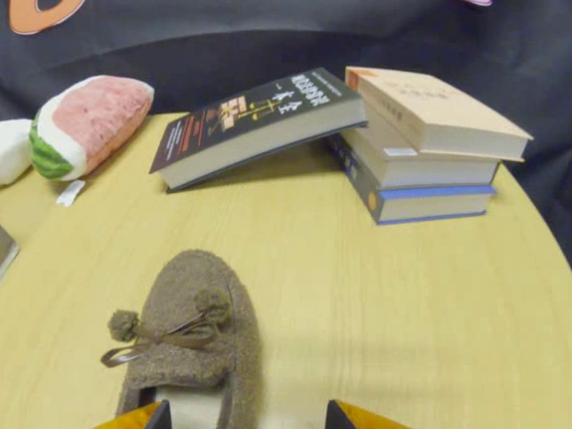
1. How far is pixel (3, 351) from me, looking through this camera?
around 0.190m
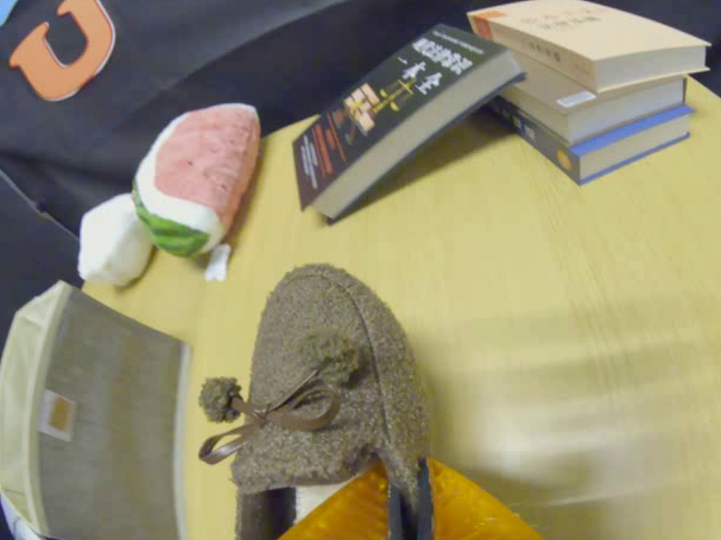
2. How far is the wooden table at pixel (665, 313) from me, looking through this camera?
around 0.203m
